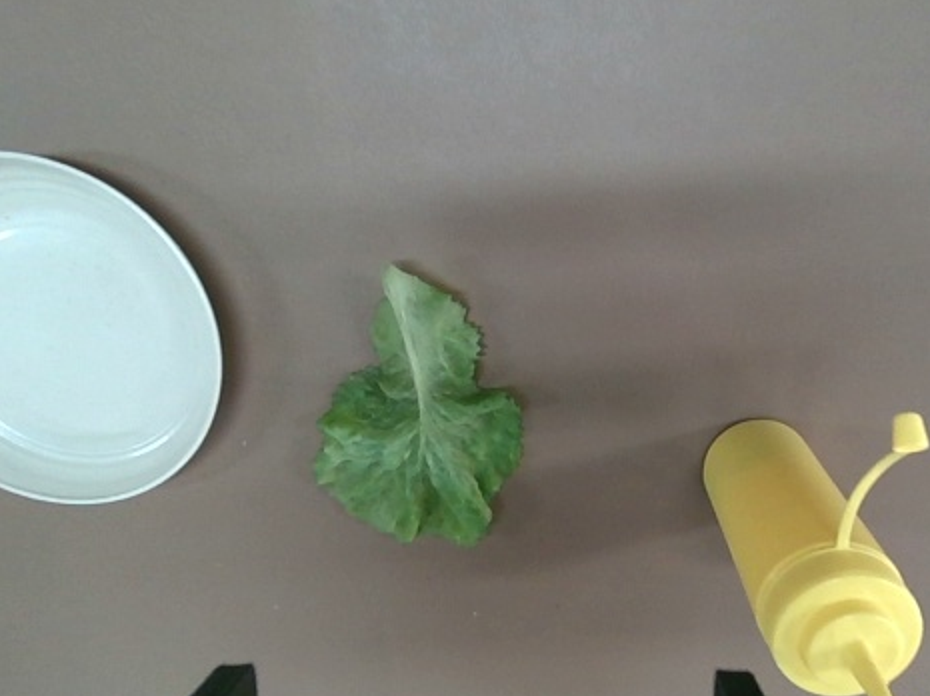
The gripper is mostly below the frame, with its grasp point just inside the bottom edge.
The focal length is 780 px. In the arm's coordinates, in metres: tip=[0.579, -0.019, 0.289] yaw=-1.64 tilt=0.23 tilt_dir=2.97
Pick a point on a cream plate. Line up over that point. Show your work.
Cream plate: at (63, 339)
Spot straight below the gripper: (531, 338)
Error right in the picture ≈ -0.269 m
Error up in the picture ≈ 0.003 m
Picture right, in the arm's axes = (cos(yaw), sin(yaw)) = (cos(-1.64), sin(-1.64)) = (-0.069, -0.998)
Picture up, in the arm's axes = (-sin(yaw), cos(yaw)) = (0.998, -0.069)
Move = error right · picture right + error up · picture up = -0.269 · (-0.069, -0.998) + 0.003 · (0.998, -0.069) = (0.022, 0.268) m
Goal = tip + move = (0.579, -0.019) + (0.022, 0.268) = (0.601, 0.249) m
Length of the move = √(0.022² + 0.268²) = 0.269 m
Lined up already (within 0.02 m)? 0.269 ≥ 0.02, so no
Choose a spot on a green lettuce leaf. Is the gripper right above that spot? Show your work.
Green lettuce leaf: at (423, 445)
Spot straight below the gripper: (531, 338)
Error right in the picture ≈ -0.063 m
Error up in the picture ≈ -0.059 m
Picture right, in the arm's axes = (cos(yaw), sin(yaw)) = (cos(-1.64), sin(-1.64)) = (-0.069, -0.998)
Picture up, in the arm's axes = (-sin(yaw), cos(yaw)) = (0.998, -0.069)
Move = error right · picture right + error up · picture up = -0.063 · (-0.069, -0.998) + (-0.059) · (0.998, -0.069) = (-0.055, 0.067) m
Goal = tip + move = (0.579, -0.019) + (-0.055, 0.067) = (0.524, 0.048) m
Length of the move = √((-0.055)² + 0.067²) = 0.087 m
Lined up (within 0.02 m)? 0.087 ≥ 0.02, so no
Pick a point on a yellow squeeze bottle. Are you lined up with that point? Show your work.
Yellow squeeze bottle: at (841, 619)
Spot straight below the gripper: (531, 338)
Error right in the picture ≈ 0.125 m
Error up in the picture ≈ -0.071 m
Picture right, in the arm's axes = (cos(yaw), sin(yaw)) = (cos(-1.64), sin(-1.64)) = (-0.069, -0.998)
Picture up, in the arm's axes = (-sin(yaw), cos(yaw)) = (0.998, -0.069)
Move = error right · picture right + error up · picture up = 0.125 · (-0.069, -0.998) + (-0.071) · (0.998, -0.069) = (-0.079, -0.120) m
Goal = tip + move = (0.579, -0.019) + (-0.079, -0.120) = (0.500, -0.139) m
Length of the move = √((-0.079)² + (-0.120)²) = 0.144 m
Lined up (within 0.02 m)? 0.144 ≥ 0.02, so no
